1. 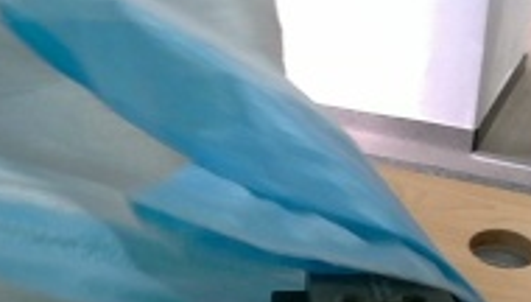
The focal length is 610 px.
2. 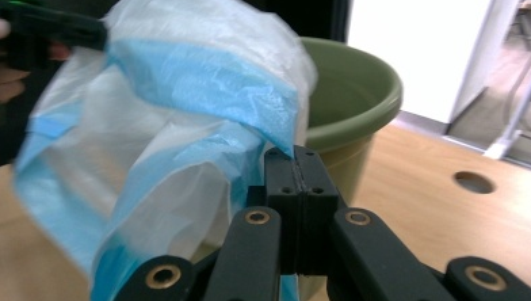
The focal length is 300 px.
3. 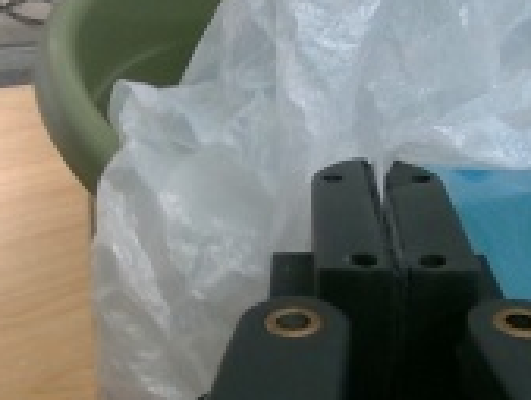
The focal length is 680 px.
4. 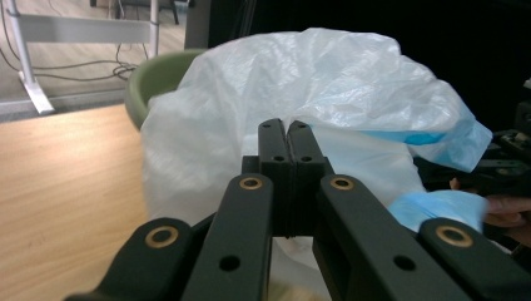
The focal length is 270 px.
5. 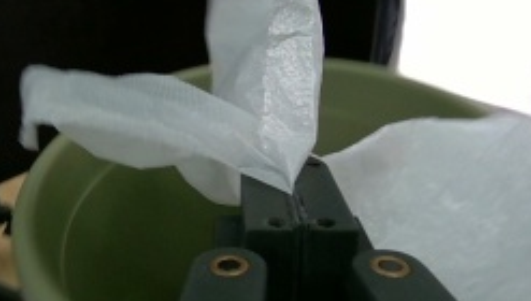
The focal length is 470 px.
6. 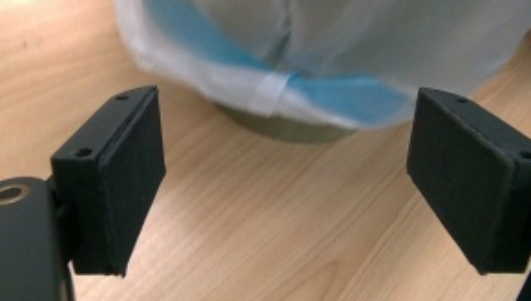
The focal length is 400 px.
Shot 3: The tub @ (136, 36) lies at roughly 0.8 ft from the camera.
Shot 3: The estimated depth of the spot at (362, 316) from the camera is 0.3 ft.
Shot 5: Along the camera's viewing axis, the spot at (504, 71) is 5.7 ft out.
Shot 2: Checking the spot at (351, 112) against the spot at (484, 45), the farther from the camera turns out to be the spot at (484, 45).
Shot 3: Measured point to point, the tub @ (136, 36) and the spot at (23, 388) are 0.6 ft apart.
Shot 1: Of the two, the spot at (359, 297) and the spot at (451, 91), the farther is the spot at (451, 91).
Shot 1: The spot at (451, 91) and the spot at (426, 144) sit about 0.6 ft from each other.
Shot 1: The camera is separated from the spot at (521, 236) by 1.5 ft.
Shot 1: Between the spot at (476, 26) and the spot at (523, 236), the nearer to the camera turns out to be the spot at (523, 236).
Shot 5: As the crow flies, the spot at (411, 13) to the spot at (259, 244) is 6.4 ft.
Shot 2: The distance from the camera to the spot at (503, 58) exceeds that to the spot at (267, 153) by 8.8 ft.
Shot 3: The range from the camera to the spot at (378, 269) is 0.3 ft.
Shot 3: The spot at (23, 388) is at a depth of 1.1 ft.
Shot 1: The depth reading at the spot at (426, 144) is 6.3 ft.
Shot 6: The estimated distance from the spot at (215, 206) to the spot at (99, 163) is 0.6 ft.
